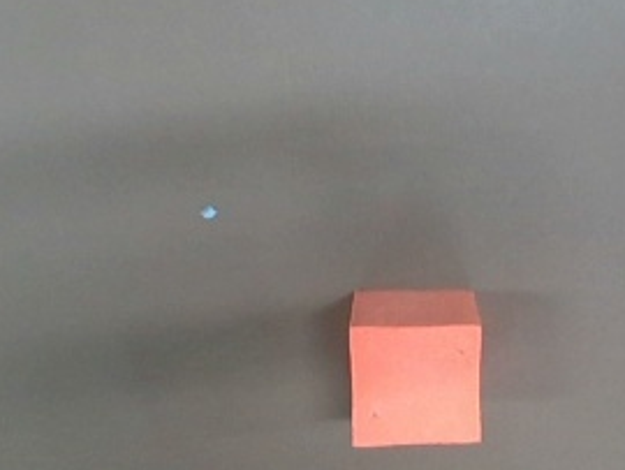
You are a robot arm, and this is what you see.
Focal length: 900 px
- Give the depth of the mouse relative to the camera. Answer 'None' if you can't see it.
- None
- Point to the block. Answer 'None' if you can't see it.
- column 420, row 366
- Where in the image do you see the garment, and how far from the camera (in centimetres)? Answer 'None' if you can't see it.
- None
